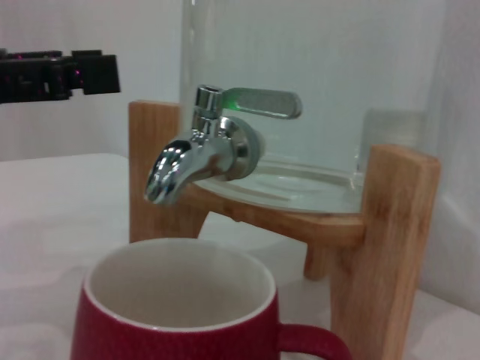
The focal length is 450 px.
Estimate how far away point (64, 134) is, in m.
0.812
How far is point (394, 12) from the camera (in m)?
0.217
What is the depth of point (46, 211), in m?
0.484
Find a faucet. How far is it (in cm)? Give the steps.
Position in the image: (206, 146)
Edge pixels: (163, 203), (258, 89)
Size in pixels = sqrt((258 - 163)^2 + (203 - 89)^2) = 148 px
Real size: about 6.6 cm
Distance from the camera = focal length * real size / size in pixels = 450 * 6.6 / 148 = 20.1 cm
